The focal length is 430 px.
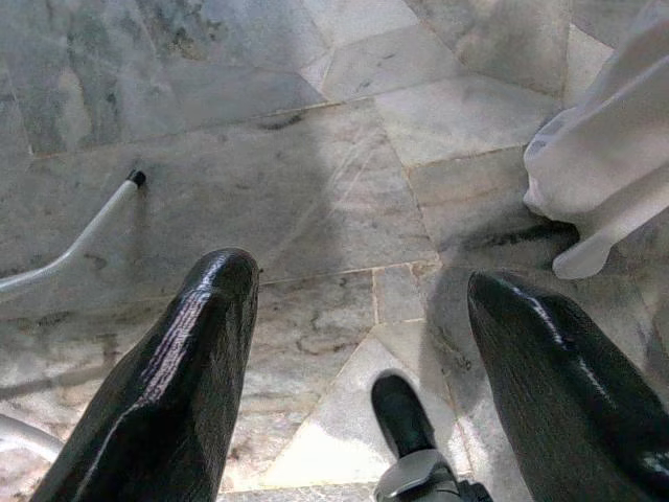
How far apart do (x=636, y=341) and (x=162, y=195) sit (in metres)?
0.809

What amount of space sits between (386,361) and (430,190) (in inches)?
11.30

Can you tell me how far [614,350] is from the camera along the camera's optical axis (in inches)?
2.54

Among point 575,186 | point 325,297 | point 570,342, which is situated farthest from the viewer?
point 325,297

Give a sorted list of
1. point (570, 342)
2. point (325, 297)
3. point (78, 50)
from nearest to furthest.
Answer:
point (570, 342) < point (325, 297) < point (78, 50)

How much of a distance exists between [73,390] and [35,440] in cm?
15.8

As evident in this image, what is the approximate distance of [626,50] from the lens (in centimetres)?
40.4

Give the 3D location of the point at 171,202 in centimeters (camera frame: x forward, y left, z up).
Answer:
(75.6, 29.5, 8.8)

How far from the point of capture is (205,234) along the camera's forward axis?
2.406 feet

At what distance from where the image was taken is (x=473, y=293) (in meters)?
0.102

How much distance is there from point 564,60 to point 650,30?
1.313ft

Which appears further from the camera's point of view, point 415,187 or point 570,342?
point 415,187

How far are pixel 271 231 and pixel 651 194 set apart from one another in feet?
1.734

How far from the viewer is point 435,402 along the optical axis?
62.7 cm

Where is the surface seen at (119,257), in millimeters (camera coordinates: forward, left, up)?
(743, 383, -11)

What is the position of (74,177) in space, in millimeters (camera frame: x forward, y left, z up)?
(797, 497, 141)

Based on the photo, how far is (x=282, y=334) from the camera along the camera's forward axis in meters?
0.677

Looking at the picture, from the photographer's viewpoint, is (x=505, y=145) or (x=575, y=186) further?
(x=505, y=145)

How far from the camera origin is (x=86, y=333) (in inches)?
28.22

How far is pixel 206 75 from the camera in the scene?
810 millimetres

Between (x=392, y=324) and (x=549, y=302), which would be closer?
(x=549, y=302)

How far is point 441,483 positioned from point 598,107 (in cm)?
41.0

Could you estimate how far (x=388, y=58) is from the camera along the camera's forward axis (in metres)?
0.773
